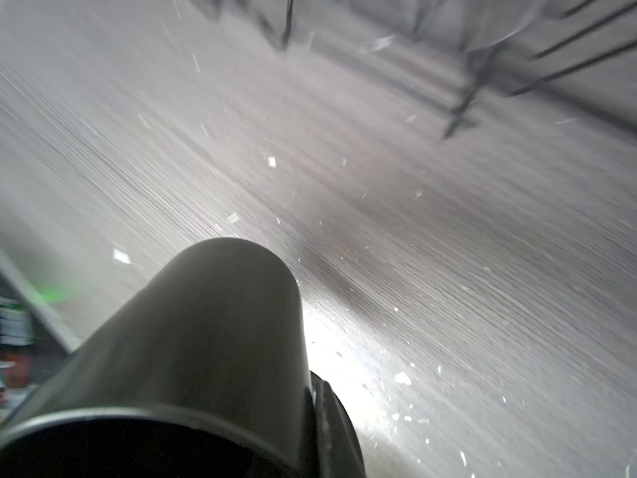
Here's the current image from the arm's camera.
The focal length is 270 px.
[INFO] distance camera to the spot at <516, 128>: 0.190 metres.
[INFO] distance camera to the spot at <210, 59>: 0.236 metres.
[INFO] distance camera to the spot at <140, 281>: 0.253 metres.
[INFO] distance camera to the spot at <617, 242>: 0.179 metres.
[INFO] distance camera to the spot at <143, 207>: 0.251 metres.
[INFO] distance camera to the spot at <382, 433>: 0.208 metres.
